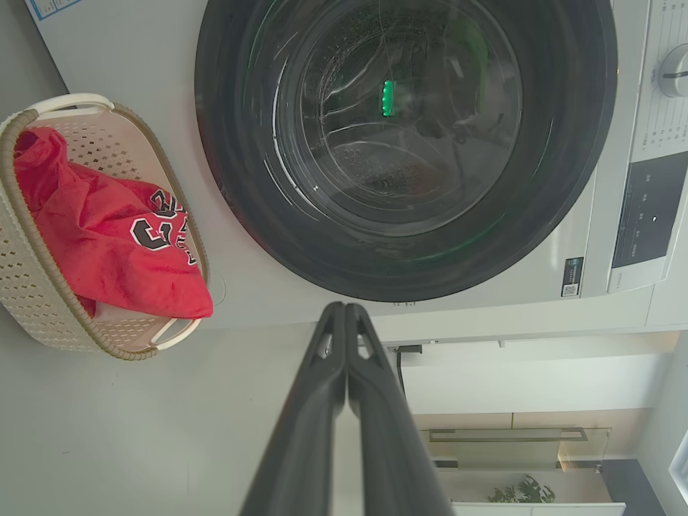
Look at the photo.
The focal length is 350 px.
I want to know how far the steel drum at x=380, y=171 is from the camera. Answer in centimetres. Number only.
50.8
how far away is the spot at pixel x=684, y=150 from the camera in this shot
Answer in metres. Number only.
0.420
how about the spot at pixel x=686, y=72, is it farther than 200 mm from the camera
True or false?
True.
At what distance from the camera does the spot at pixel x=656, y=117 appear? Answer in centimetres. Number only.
40.7
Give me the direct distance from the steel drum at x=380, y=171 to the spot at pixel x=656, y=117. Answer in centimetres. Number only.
33.3
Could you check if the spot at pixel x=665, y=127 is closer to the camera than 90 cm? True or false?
True.
